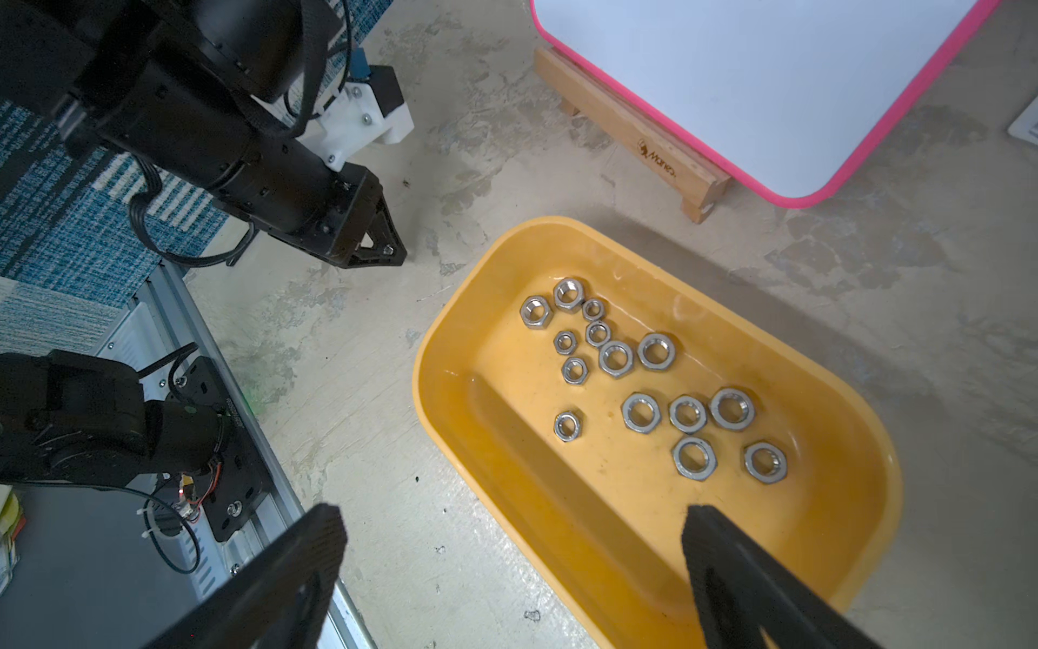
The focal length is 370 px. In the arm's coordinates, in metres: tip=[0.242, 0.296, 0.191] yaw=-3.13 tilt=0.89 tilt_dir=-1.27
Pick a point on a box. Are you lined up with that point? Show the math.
Box: pixel (426, 392)
Going straight down, the gripper lands at: (600, 496)
Error right in the image ≈ -0.108 m
Error up in the image ≈ 0.062 m
Image right, in the arm's axes = (cos(yaw), sin(yaw)) = (cos(-3.13), sin(-3.13)) = (-1.000, -0.012)
Image up, in the arm's axes = (-sin(yaw), cos(yaw)) = (0.012, -1.000)
Move = error right × image right + error up × image up = -0.108 × (-1.000, -0.012) + 0.062 × (0.012, -1.000) = (0.109, -0.061) m
Goal = tip + move = (0.242, 0.296) + (0.109, -0.061) = (0.351, 0.235) m
Distance to move = √(0.109² + (-0.061)²) = 0.125 m
Lined up (within 0.02 m)? 0.125 ≥ 0.02, so no
